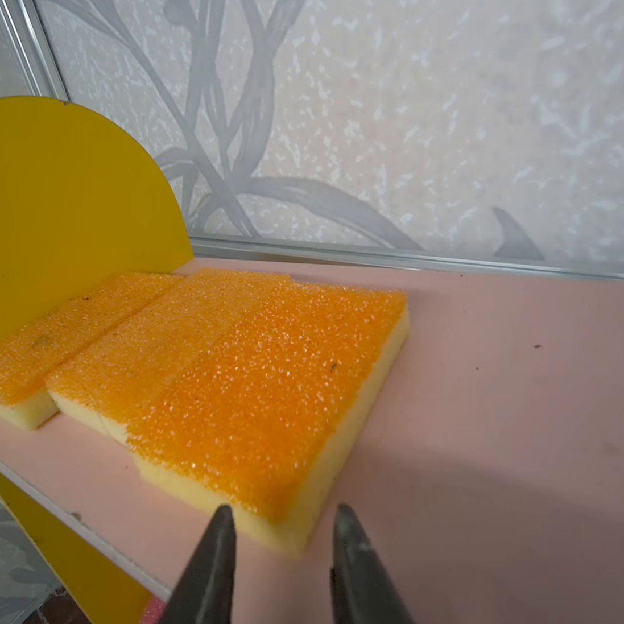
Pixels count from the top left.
[request] The pink board at (591, 476) is fixed in place; which horizontal direction should the orange-topped foam sponge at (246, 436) be shifted to reach it?
(A) left
(B) right
[reply] B
[request] i'm wondering: would 0.06 m forward take the fingertips past the orange-topped foam sponge?
(A) No
(B) Yes
[reply] B
